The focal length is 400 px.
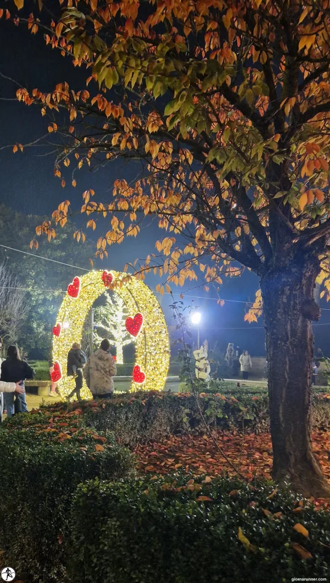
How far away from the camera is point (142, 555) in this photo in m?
2.35

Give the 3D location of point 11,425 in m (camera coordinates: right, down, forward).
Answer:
(-2.15, 1.88, 5.53)

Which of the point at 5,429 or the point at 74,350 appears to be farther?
the point at 74,350

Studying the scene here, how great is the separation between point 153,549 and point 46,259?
25979 mm

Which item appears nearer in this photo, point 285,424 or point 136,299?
point 285,424

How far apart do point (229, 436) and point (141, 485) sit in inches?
196

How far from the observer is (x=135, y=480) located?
316 centimetres

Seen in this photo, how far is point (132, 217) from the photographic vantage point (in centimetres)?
689

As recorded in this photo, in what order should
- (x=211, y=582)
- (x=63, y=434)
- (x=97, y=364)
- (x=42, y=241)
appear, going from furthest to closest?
(x=42, y=241)
(x=97, y=364)
(x=63, y=434)
(x=211, y=582)

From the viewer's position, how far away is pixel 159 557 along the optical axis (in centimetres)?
229

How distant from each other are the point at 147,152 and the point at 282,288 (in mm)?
2579

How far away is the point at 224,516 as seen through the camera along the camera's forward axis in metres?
2.39

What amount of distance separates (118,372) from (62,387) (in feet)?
44.1

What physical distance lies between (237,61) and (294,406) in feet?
14.0

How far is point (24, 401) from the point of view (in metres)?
9.66

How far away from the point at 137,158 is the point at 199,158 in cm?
97

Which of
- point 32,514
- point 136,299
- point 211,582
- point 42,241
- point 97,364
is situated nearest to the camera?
point 211,582

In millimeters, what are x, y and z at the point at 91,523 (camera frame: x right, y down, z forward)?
(-503, 1587, 2703)

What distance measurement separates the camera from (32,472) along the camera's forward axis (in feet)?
11.5

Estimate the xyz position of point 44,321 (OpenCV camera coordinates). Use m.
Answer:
(-8.36, 2.11, 27.36)

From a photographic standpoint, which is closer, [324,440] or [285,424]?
[285,424]

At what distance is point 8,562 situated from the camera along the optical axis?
3.60 metres

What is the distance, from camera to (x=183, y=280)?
7.84 m
